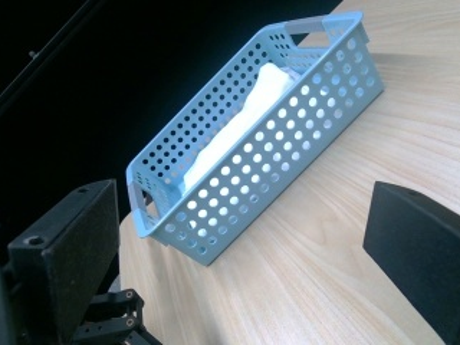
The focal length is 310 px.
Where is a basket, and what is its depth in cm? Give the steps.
Position in the image: (197, 219)
Opposite edges: (146, 236), (361, 20)
Span in the image = √((361 − 146)² + (236 − 20)²) = 305 px
Actual span ≈ 27.5 cm
Depth = focal length × actual span ÷ span in the image = 310 × 27.5 ÷ 305 = 28.0 cm
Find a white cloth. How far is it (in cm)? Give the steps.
Position in the image: (275, 81)
Opposite edges: (184, 177), (283, 69)
Span in the image = √((283 − 184)² + (177 − 69)²) = 147 px
Actual span ≈ 21.6 cm
Depth = focal length × actual span ÷ span in the image = 310 × 21.6 ÷ 147 = 45.6 cm
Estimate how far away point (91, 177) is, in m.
1.128
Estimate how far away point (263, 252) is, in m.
0.295
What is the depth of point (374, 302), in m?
0.203
